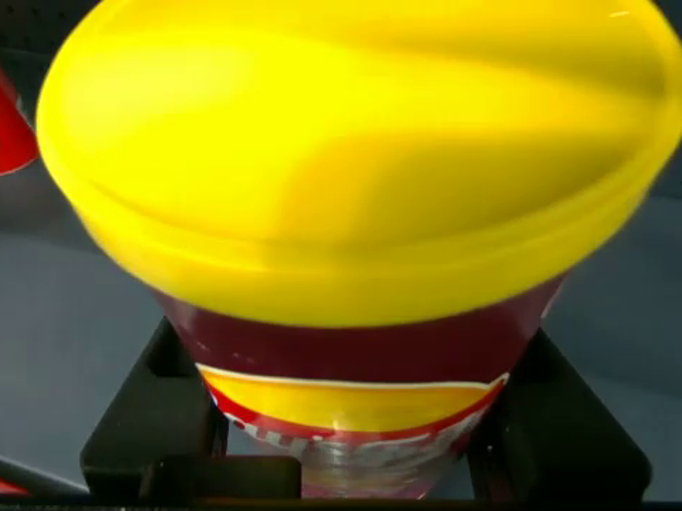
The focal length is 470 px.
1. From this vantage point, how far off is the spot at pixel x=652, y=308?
30.3 centimetres
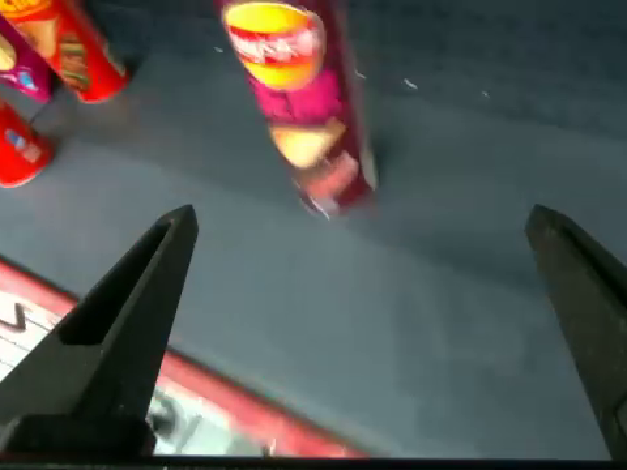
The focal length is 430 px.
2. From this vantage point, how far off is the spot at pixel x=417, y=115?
38.5 centimetres
